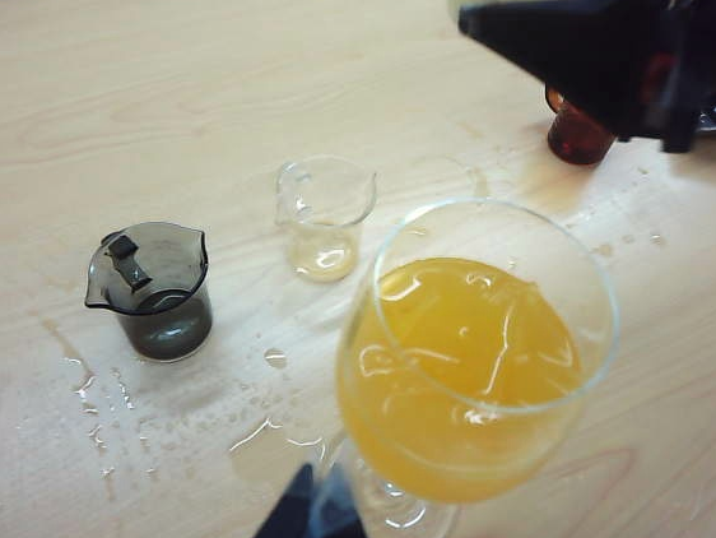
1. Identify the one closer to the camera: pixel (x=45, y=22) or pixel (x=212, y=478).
Comparing pixel (x=45, y=22) and pixel (x=212, y=478), the smaller distance from the camera belongs to pixel (x=212, y=478).
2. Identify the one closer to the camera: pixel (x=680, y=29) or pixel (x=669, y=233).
Comparing pixel (x=680, y=29) and pixel (x=669, y=233), the smaller distance from the camera belongs to pixel (x=680, y=29).
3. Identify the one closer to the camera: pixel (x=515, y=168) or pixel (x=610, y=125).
Comparing pixel (x=515, y=168) and pixel (x=610, y=125), the smaller distance from the camera belongs to pixel (x=610, y=125).
